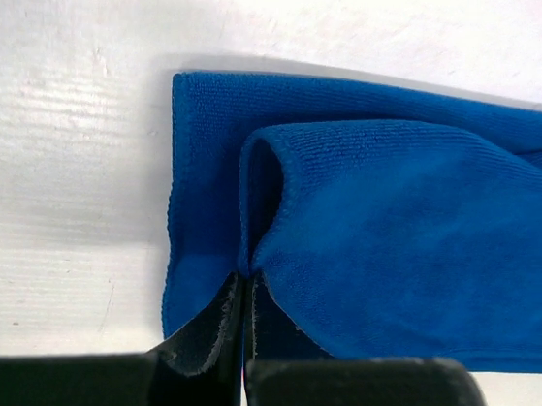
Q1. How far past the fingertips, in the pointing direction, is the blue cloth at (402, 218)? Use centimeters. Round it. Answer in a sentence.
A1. The fingertips would come level with the blue cloth at (402, 218) after a forward move of 3 cm.

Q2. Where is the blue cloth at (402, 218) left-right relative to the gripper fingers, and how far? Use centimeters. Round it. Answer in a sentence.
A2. Relative to the jaws, the side-to-side position of the blue cloth at (402, 218) is 7 cm right.

